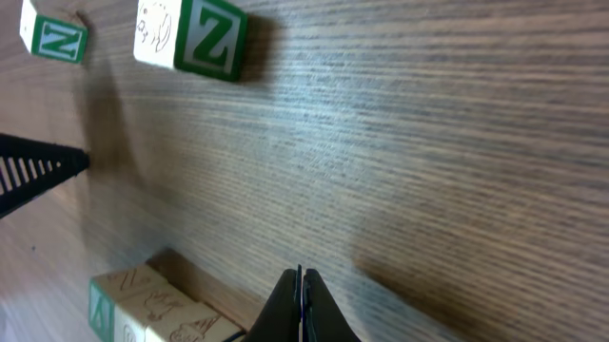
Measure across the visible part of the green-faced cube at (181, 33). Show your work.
Physical span ≈ 4.2 cm
Endpoints: (136, 27), (243, 43)
Apparent span = √((243 − 136)² + (43 − 27)²) = 108 px
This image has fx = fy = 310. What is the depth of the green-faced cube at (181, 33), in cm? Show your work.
Depth = focal length × physical span ÷ apparent span = 310 × 4.2 ÷ 108 = 12.1 cm
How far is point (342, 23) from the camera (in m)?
0.104
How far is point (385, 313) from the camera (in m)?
0.099
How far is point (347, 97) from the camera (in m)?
0.103
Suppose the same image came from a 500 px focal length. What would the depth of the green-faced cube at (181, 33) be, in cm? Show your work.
Depth = focal length × physical span ÷ apparent span = 500 × 4.2 ÷ 108 = 19.4 cm
